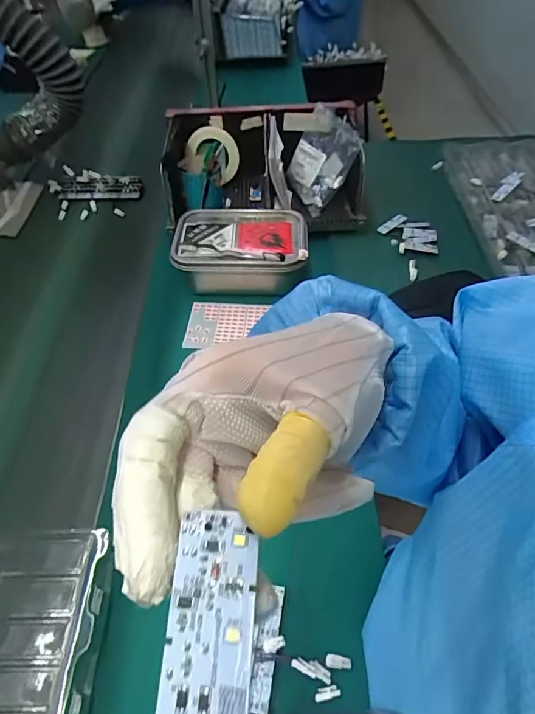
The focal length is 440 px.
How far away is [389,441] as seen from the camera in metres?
0.214

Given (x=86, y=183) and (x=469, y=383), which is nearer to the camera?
(x=469, y=383)

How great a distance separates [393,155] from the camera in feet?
3.422

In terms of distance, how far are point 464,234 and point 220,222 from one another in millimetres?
492

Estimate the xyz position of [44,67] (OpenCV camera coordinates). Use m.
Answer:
(-0.431, -0.557, 0.856)

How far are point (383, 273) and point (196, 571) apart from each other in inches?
31.41

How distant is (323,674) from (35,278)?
88.0 centimetres

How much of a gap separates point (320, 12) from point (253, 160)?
5.693 feet

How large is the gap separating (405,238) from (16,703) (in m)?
0.917

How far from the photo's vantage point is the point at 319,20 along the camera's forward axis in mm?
2199

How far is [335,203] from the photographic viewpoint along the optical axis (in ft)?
2.997

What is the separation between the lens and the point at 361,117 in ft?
7.191

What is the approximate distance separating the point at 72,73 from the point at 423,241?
76.7 cm

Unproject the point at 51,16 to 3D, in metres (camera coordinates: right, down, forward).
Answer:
(-0.856, -1.349, 1.758)

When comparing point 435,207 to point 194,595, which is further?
point 435,207

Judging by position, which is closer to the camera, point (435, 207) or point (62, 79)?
point (62, 79)

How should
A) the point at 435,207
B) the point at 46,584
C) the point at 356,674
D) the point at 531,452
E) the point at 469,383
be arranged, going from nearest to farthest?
1. the point at 531,452
2. the point at 469,383
3. the point at 356,674
4. the point at 46,584
5. the point at 435,207

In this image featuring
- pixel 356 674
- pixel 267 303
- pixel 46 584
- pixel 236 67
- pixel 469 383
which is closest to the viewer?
pixel 469 383

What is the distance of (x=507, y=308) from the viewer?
33.5 centimetres

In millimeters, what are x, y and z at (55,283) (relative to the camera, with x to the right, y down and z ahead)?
(-452, -156, 948)

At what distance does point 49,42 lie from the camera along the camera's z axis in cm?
81.3

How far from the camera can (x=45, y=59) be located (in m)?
0.841

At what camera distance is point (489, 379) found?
29.4cm
